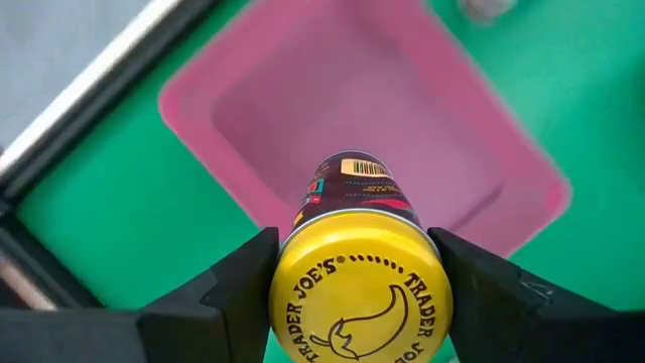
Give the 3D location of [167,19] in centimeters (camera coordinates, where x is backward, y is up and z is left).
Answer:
(-27.4, 14.0, 13.4)

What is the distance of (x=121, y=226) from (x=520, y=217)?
0.355 meters

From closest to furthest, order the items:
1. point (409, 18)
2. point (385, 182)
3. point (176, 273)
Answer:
point (385, 182)
point (409, 18)
point (176, 273)

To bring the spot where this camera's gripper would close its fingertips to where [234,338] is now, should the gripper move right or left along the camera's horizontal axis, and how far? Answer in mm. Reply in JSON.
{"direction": "left", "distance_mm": 28}

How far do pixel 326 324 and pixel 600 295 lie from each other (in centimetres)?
35.0

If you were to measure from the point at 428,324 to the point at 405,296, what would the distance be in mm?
10

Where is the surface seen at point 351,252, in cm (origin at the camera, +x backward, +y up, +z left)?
(-7.9, -1.6, -0.6)

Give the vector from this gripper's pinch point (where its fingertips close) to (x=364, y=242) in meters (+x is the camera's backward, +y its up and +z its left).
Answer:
(0.031, 0.005, 0.001)

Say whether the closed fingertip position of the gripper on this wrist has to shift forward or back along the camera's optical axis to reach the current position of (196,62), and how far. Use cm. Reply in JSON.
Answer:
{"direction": "forward", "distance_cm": 11.5}

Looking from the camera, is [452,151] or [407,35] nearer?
[407,35]

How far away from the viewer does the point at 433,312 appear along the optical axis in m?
0.081

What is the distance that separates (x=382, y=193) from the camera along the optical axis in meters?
0.107

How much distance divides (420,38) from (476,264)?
219mm

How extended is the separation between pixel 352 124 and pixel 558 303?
245mm

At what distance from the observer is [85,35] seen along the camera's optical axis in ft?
0.968

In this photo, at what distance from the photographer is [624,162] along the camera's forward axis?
29.1 cm

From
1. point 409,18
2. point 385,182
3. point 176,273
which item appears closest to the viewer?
point 385,182

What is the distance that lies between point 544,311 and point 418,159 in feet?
0.808

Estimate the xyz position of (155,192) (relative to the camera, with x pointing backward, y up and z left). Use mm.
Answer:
(-305, -7, 159)

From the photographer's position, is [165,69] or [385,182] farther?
[165,69]

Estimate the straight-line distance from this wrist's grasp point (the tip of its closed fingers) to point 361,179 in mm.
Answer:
23

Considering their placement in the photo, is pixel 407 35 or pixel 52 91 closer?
pixel 407 35

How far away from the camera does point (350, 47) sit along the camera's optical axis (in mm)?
282

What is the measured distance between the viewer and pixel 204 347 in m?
0.053

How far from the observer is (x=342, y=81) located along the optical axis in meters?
0.286

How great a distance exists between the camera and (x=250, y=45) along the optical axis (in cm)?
25.8

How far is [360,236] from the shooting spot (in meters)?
0.078
